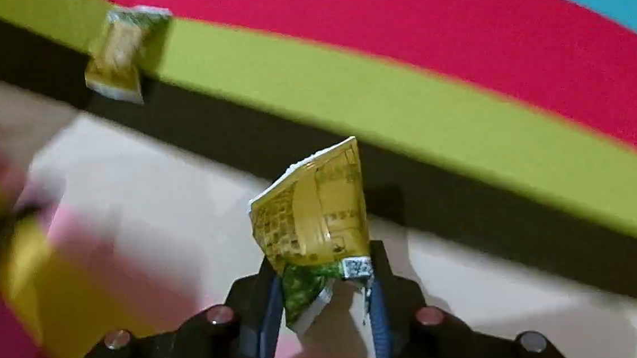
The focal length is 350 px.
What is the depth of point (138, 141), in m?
0.185
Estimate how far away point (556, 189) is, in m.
0.139
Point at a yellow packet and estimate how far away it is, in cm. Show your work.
Position in the image: (310, 224)
Endpoints: (267, 257), (367, 219)
Size in pixels = sqrt((367 - 267)^2 + (257 - 219)^2) = 107 px
Real size ≈ 3.4 cm
Depth = focal length * real size / size in pixels = 350 * 3.4 / 107 = 11.1 cm
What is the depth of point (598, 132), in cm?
13.9
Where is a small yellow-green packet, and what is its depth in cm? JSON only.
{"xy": [113, 75], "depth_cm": 20.4}
